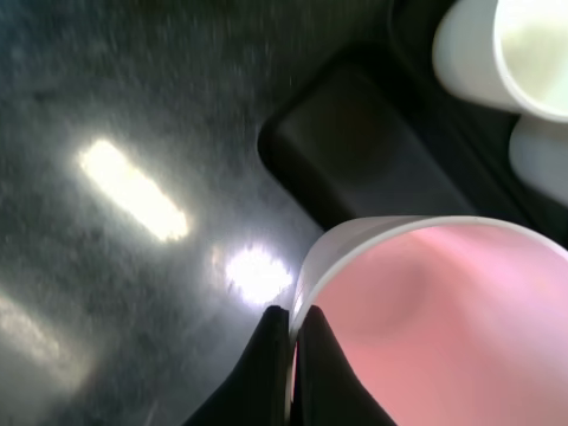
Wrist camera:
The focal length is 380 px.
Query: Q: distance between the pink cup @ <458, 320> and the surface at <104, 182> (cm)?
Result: 21.0 centimetres
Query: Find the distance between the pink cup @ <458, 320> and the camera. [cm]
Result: 14.6 centimetres
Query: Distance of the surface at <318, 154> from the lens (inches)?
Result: 9.5 inches
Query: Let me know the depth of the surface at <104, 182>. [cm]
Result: 23.8 centimetres
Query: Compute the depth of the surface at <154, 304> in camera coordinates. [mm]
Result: 260 millimetres
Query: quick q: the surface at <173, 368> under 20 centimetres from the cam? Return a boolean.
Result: false
